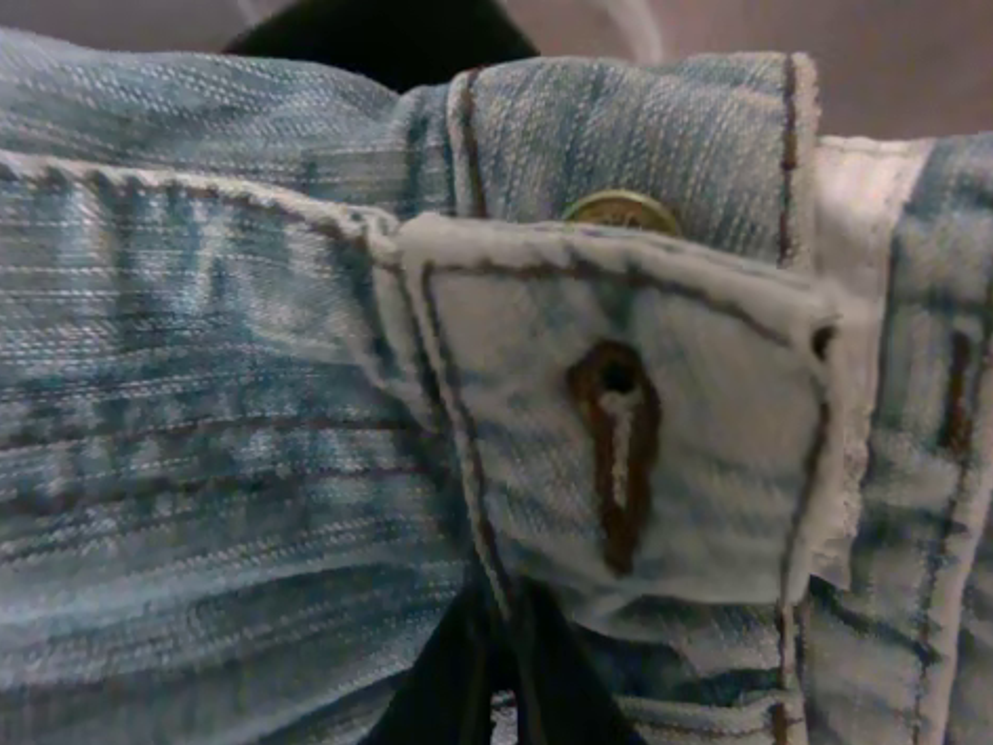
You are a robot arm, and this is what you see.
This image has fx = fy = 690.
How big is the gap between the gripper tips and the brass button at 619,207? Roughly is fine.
~2 inches

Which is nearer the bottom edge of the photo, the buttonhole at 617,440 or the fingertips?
the fingertips

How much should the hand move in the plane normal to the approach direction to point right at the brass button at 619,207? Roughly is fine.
right 1 inch, then up 2 inches

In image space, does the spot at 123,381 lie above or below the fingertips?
above

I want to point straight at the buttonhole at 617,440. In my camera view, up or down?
up

